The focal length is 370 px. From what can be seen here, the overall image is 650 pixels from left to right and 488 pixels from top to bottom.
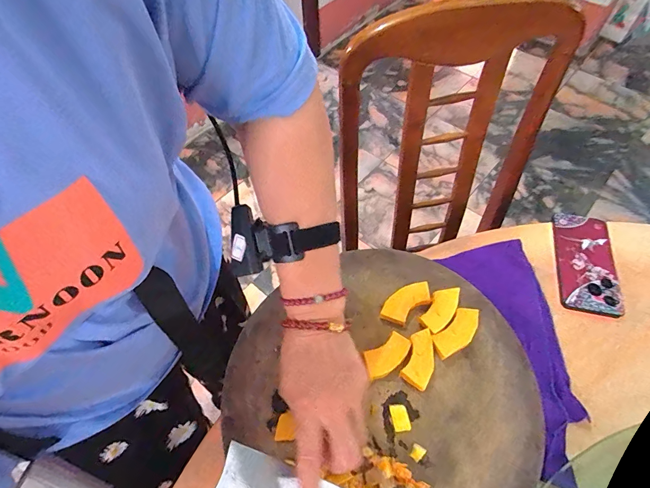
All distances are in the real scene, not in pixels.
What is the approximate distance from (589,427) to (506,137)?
154.0cm

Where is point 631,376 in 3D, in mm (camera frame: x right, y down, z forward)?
(385, 167, 465)

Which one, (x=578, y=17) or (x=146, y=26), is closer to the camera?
(x=146, y=26)

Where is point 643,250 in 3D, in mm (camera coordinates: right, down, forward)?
(482, 9, 559)

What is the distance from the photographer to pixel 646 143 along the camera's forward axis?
1638mm

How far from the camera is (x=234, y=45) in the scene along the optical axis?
23.3cm

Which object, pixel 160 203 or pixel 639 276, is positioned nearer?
pixel 160 203

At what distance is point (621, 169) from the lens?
1.56 meters

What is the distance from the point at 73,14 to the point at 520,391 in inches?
19.42

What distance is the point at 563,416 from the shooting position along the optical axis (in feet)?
1.43

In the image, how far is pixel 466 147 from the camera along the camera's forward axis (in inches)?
24.51

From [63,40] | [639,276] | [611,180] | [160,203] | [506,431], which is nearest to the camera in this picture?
[63,40]

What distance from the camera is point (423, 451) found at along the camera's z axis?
391mm

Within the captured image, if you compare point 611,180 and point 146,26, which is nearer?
point 146,26

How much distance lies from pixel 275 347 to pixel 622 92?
2.25m

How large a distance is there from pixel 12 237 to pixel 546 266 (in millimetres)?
604

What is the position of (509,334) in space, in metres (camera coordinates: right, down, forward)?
(0.227, 0.111, 0.453)

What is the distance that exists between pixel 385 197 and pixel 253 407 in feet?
4.01

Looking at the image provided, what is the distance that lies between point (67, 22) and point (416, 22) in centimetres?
42.1

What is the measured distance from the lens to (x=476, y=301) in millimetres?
477

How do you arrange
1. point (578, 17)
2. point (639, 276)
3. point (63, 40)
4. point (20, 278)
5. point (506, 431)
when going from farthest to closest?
point (639, 276)
point (578, 17)
point (506, 431)
point (20, 278)
point (63, 40)

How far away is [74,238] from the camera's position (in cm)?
18.9

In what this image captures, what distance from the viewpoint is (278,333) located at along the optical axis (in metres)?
0.46
